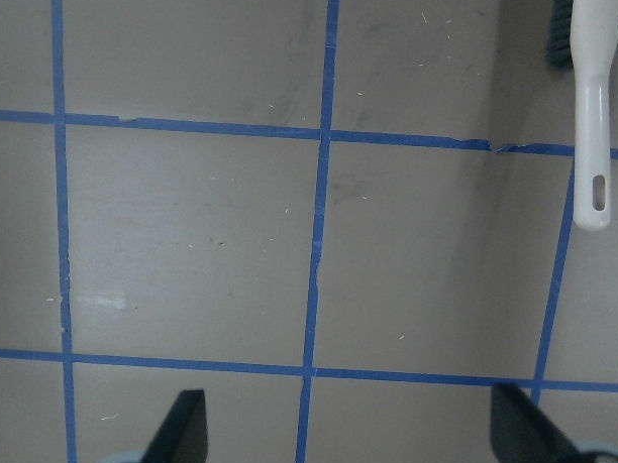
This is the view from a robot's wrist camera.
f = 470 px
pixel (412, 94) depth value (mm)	422
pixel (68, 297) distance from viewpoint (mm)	463
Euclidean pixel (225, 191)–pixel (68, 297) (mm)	191
